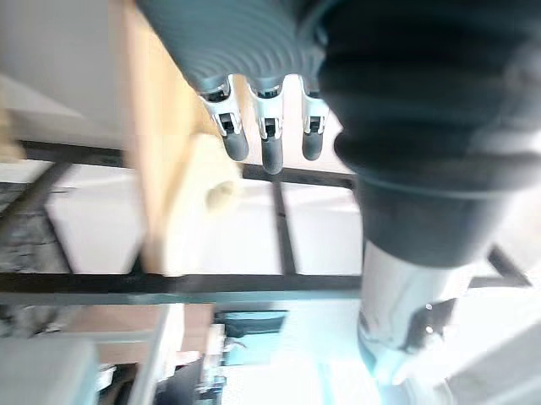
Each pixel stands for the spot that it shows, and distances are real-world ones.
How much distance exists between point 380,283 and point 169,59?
0.727 ft

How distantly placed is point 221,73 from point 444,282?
8.4 centimetres

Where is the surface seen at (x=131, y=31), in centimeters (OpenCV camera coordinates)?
(-7.8, -9.4, 13.5)

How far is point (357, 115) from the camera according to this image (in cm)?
5.6

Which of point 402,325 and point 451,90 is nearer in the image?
point 451,90

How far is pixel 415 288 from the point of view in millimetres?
72

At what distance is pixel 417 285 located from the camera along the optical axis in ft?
0.234

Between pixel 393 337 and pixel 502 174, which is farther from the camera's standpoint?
pixel 393 337

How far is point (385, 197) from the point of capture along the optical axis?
0.061 metres

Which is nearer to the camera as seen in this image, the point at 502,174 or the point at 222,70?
the point at 502,174

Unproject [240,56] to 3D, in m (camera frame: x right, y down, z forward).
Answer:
(-0.010, -0.039, 0.065)

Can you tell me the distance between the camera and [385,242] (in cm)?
6.8

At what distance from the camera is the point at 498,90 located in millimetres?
43

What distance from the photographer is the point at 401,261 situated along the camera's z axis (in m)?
0.068

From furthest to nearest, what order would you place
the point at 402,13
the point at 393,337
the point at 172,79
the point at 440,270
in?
the point at 172,79
the point at 393,337
the point at 440,270
the point at 402,13

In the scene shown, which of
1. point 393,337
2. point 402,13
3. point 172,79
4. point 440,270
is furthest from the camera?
point 172,79

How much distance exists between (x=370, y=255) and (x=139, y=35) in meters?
0.162

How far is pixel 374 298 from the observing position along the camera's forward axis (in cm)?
8.4

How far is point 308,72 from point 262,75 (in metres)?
0.013

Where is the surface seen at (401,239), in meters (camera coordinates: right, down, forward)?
(0.031, 0.007, 0.064)

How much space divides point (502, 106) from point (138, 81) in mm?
172

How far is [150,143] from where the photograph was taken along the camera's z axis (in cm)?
18.3

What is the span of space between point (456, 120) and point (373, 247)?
0.037 m
